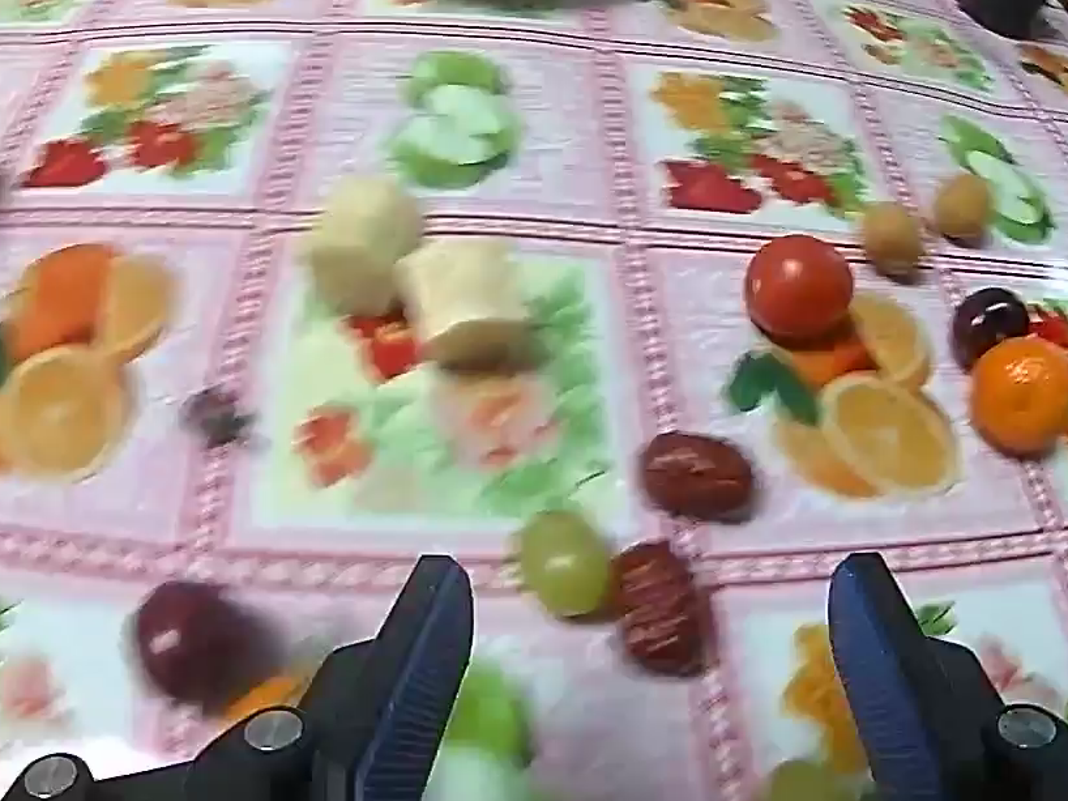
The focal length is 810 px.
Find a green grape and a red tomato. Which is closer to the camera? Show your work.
Green grape: pixel (807, 800), depth ≈ 16.5 cm
Red tomato: pixel (801, 288), depth ≈ 24.7 cm
Compare the depths: 16.5 < 24.7
Closer: green grape
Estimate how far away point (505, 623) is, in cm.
17.9
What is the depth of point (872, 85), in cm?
37.1
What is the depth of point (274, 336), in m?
0.21
